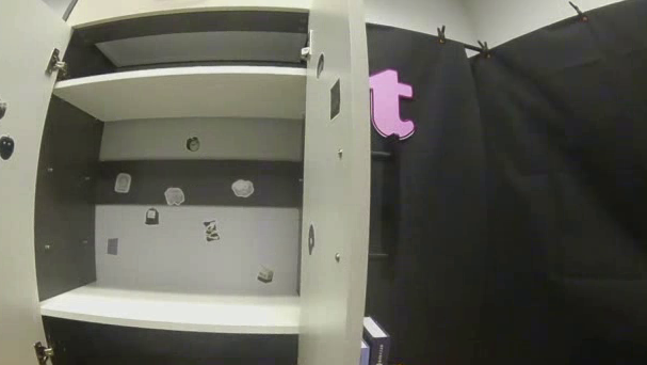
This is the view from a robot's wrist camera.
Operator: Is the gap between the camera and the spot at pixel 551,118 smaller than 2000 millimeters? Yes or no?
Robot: Yes
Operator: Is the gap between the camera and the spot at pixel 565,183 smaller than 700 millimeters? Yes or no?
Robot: No
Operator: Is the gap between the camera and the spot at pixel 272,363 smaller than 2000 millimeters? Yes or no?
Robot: Yes
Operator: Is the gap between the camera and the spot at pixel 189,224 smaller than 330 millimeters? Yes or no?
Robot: No
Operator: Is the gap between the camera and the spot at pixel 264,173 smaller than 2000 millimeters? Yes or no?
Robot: Yes
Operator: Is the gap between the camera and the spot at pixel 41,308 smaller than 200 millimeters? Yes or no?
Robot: No
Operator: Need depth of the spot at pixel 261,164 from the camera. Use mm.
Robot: 841
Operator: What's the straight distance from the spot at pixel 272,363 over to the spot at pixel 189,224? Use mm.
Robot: 452
